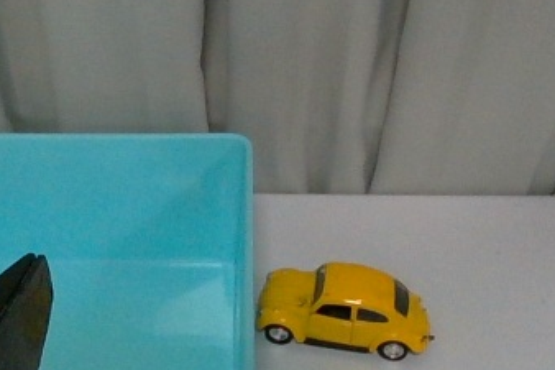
Q1. Suppose the picture is rotated 180 degrees. Which side of the gripper would the toy then be on, left or right?
A1. left

Q2. Is less or more of the teal bin @ (138, 219) found on the photo's right half than on its left half?
A2. less

Q3. Would a sideways shift to the camera's left take the gripper toward or away from the toy?
A3. away from

